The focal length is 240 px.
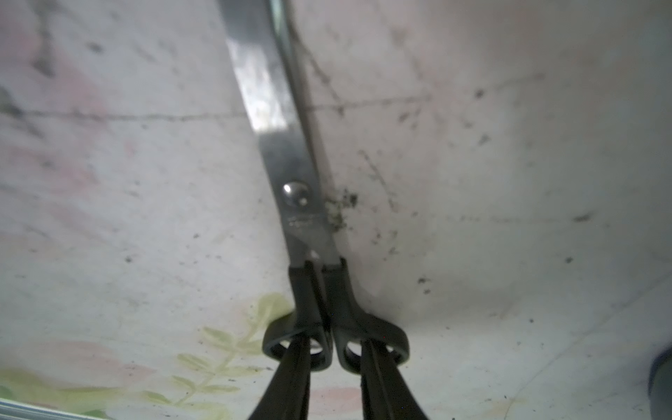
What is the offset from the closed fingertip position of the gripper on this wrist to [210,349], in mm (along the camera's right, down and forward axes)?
(-56, 10, 11)

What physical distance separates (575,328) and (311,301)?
0.354 feet

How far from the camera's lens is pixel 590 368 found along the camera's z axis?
0.388 feet

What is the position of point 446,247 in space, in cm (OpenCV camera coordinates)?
(3.2, 1.1, 6.6)

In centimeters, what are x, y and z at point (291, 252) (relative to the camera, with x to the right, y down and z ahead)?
(-1.1, 1.2, 6.4)

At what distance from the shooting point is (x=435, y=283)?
0.249 ft

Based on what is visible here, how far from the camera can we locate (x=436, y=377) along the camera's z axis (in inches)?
5.01

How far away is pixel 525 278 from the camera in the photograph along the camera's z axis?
2.93 inches

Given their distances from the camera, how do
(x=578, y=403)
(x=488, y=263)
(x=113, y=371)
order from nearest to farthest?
(x=488, y=263) < (x=113, y=371) < (x=578, y=403)

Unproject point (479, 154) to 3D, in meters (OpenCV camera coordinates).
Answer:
(0.031, -0.010, 0.049)

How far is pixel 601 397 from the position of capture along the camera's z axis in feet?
0.479

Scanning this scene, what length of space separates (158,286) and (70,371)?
4.29 inches

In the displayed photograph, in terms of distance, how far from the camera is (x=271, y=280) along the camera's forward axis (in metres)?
0.076

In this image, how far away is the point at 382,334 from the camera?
0.268ft

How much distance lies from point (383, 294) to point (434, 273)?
1.8 centimetres

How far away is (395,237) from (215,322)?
0.077 metres

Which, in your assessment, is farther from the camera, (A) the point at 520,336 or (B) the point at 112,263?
(A) the point at 520,336

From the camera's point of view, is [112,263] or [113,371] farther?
[113,371]

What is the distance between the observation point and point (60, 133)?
1.84 inches

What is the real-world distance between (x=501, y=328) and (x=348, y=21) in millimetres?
114

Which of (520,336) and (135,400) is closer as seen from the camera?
(520,336)

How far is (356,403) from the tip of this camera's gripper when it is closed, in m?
0.096

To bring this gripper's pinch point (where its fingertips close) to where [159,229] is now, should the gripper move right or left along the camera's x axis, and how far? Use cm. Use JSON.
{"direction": "left", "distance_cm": 4.7}

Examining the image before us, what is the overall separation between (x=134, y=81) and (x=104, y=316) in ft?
0.305

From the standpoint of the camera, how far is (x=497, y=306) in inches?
3.32

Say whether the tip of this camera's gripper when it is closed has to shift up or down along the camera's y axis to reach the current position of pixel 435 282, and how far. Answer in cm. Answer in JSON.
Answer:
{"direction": "up", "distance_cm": 2.7}

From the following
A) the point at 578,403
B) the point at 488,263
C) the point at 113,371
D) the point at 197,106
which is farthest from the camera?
the point at 578,403
